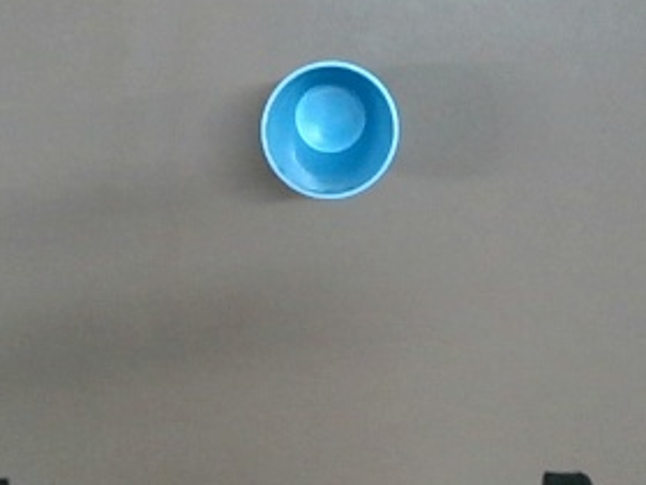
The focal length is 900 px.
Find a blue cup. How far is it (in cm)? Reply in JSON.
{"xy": [328, 125], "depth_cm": 60.9}
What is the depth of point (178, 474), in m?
0.64
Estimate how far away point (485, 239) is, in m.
0.62
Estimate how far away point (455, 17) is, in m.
0.60
